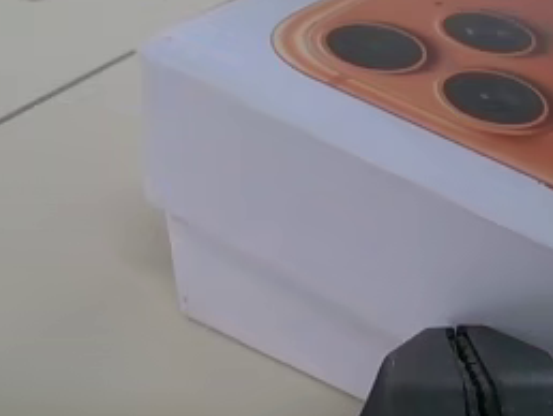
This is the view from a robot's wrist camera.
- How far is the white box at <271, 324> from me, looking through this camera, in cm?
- 13.0 cm
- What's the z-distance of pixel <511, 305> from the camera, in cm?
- 9.5 cm
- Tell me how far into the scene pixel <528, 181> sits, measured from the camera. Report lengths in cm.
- 9.6 cm
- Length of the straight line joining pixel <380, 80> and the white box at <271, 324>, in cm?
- 4.2 cm
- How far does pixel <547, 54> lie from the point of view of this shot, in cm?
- 12.4 cm
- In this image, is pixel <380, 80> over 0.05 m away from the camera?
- Yes
